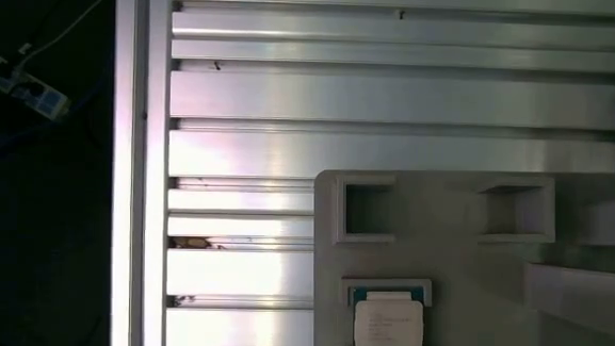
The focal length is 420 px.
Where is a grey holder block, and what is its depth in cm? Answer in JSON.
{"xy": [519, 202], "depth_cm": 27.5}
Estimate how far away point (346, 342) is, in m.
0.276
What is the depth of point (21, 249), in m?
1.078
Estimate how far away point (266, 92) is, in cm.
28.2
